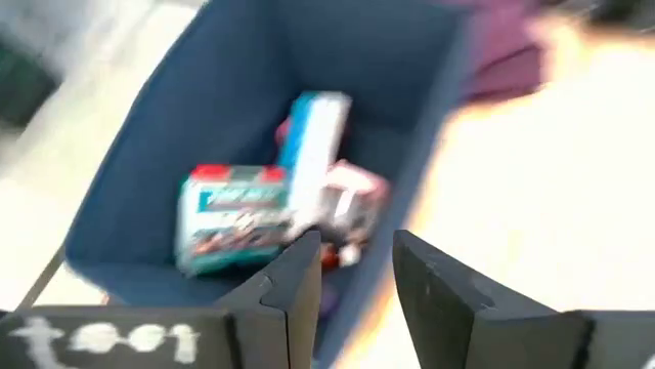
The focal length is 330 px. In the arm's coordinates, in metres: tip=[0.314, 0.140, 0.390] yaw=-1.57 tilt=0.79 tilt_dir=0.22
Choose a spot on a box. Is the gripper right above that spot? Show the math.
Box: pixel (230, 217)
Spot straight below the gripper: (398, 313)
Gap right in the picture ≈ -0.192 m
Gap up in the picture ≈ 0.106 m
Picture right, in the arm's axes = (cos(yaw), sin(yaw)) = (cos(-1.57), sin(-1.57)) = (0.001, -1.000)
Picture up, in the arm's axes = (-sin(yaw), cos(yaw)) = (1.000, 0.001)
Move = gap right × picture right + gap up × picture up = -0.192 × (0.001, -1.000) + 0.106 × (1.000, 0.001) = (0.106, 0.192) m
Target = tip + move = (0.314, 0.140) + (0.106, 0.192) = (0.420, 0.332) m
Length of the move = √(0.106² + 0.192²) = 0.219 m
Lined up (within 0.02 m)? 0.219 ≥ 0.02, so no
